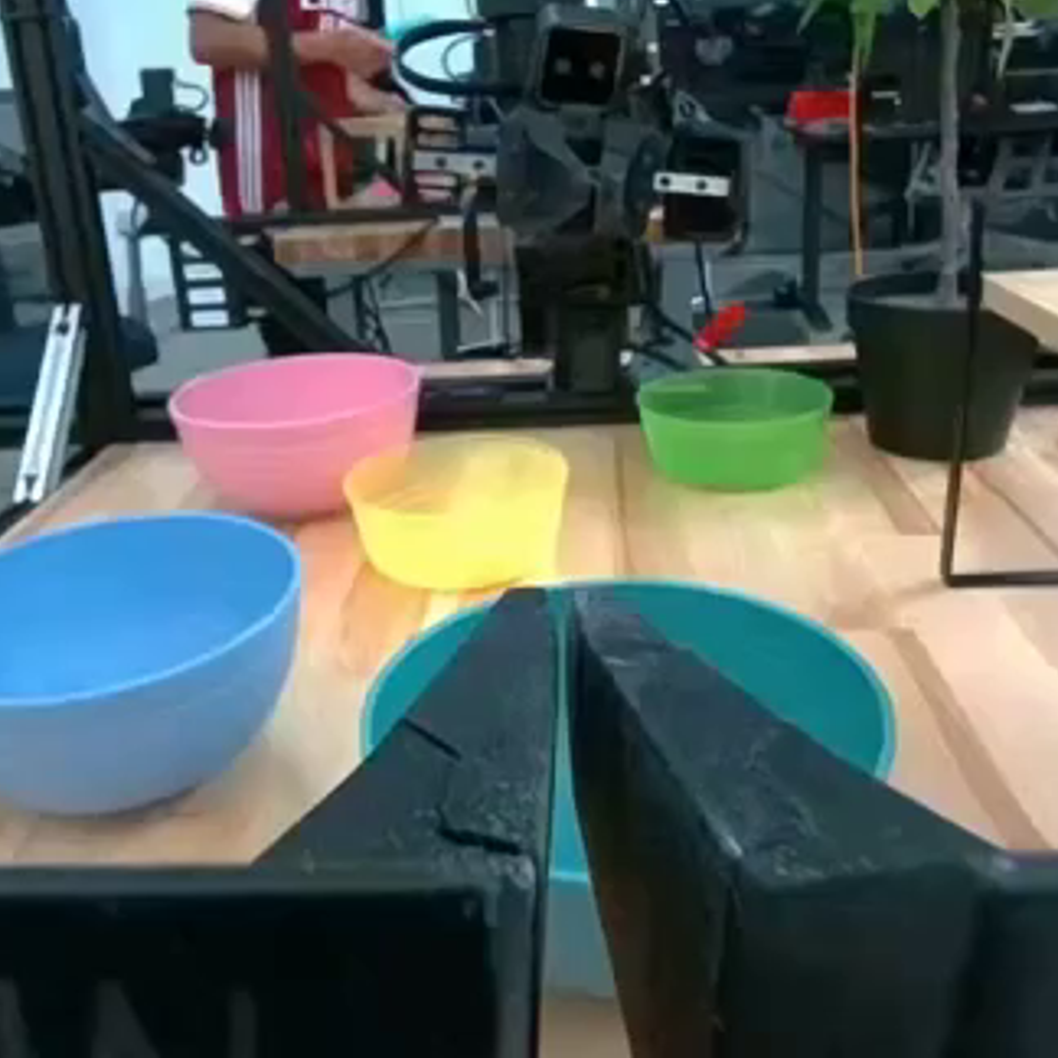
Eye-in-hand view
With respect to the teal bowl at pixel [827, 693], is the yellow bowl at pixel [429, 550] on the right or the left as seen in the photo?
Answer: Left.
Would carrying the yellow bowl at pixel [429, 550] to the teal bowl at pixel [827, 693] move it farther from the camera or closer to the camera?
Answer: Closer.
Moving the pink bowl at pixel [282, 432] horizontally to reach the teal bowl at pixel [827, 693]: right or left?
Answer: Right.
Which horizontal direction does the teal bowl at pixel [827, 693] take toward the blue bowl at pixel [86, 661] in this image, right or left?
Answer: Left.
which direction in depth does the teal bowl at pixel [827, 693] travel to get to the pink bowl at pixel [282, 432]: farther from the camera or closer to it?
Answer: Farther.
